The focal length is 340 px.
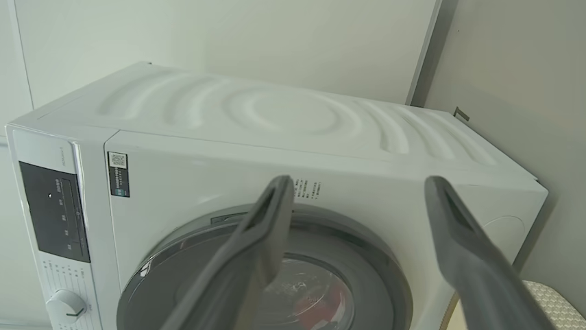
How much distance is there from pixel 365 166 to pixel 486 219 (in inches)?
8.96

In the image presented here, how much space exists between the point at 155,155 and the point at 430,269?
1.539ft

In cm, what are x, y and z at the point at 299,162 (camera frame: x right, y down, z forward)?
(0.9, -0.4, 48.5)

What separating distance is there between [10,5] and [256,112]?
77.4 cm

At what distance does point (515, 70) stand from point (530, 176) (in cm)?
24.7

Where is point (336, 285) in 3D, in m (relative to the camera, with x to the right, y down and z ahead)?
(0.082, 0.227, 0.625)

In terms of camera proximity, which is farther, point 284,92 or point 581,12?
point 284,92

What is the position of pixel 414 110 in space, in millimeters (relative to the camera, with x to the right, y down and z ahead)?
(324, -147, 871)

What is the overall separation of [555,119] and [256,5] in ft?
2.488

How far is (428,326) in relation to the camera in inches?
23.79

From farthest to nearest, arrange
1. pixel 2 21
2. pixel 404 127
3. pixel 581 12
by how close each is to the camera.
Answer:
pixel 2 21
pixel 404 127
pixel 581 12

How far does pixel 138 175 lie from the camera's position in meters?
0.504

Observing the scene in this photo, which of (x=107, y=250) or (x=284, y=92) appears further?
(x=284, y=92)

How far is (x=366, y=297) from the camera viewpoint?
546 mm

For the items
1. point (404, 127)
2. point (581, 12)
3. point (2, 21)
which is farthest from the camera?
point (2, 21)

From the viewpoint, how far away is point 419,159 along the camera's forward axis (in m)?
0.547

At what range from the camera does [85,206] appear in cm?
53.0

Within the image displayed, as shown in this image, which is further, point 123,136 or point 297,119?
point 297,119

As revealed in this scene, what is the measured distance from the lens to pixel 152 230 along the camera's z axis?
1.765 ft

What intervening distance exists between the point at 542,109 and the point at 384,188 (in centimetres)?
35.5

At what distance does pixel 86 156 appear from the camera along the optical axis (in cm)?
49.6

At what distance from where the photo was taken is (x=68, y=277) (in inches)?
23.19

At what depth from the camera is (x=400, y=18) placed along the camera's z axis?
923mm
